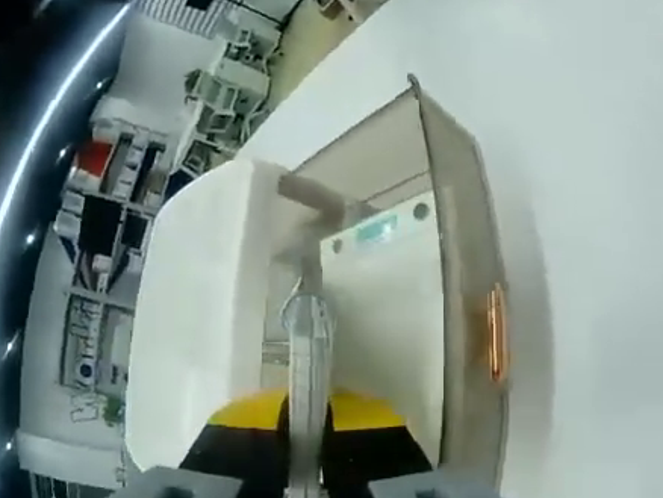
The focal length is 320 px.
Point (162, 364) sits 193 millimetres from the camera.
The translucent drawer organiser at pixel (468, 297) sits 106 millimetres from the camera.
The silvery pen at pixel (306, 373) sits 92 millimetres from the camera.
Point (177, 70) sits 4299 millimetres from the camera.
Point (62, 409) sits 3037 millimetres from the camera.
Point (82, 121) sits 3731 millimetres from the camera.
